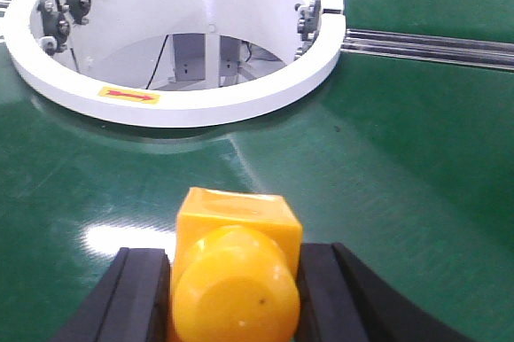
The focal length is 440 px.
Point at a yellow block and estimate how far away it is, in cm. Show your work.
Pixel: (235, 298)
Opposite edges: (171, 286), (298, 297)
Span in pixels = √((298 − 171)² + (297 − 286)²) = 127 px
Real span ≈ 2.9 cm
Depth = focal length × real span ÷ span in pixels = 440 × 2.9 ÷ 127 = 10.0 cm
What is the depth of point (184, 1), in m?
1.089
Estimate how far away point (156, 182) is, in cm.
52.8
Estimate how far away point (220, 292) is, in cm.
9.4
